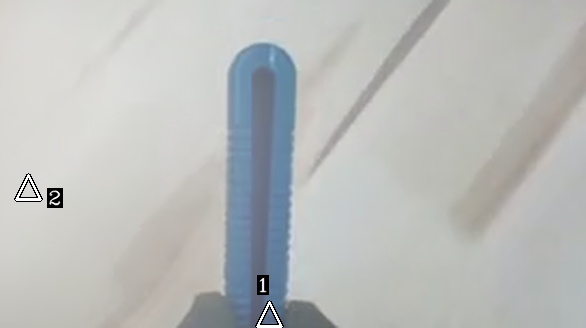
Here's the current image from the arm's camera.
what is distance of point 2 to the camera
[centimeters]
It's about 14.7 centimeters away.
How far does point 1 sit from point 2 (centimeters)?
Around 7.4 centimeters.
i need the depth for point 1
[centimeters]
10.0 centimeters, roughly.
